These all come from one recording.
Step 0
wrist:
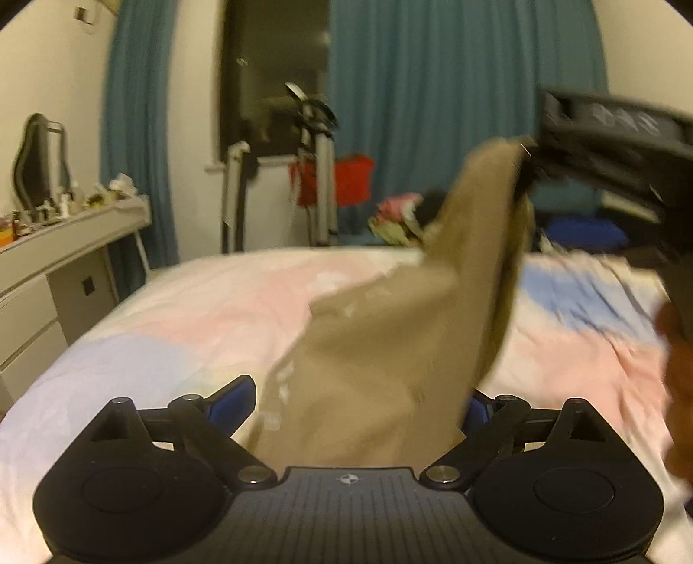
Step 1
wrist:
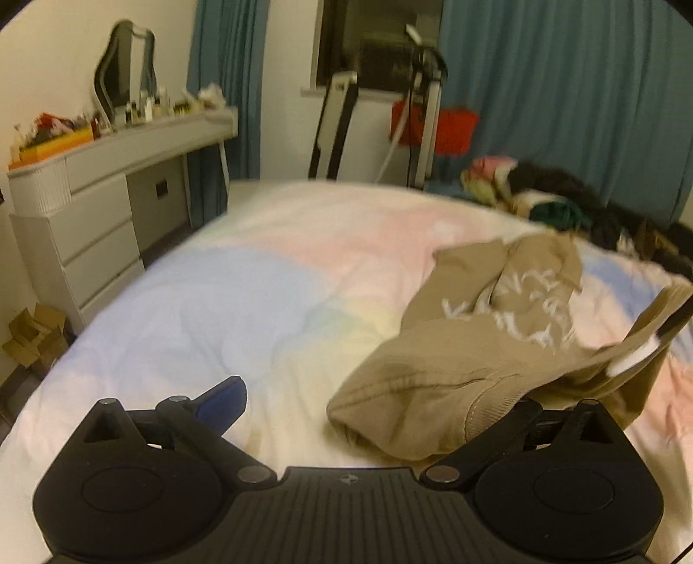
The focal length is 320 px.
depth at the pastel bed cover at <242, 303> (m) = 0.3
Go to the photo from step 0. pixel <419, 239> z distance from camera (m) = 1.3
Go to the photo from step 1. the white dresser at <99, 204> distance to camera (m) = 0.8
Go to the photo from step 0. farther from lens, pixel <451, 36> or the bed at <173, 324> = pixel <451, 36>
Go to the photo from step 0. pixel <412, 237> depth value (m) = 1.4
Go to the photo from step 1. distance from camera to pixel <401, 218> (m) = 0.6
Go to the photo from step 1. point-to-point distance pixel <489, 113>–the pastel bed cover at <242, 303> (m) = 1.5
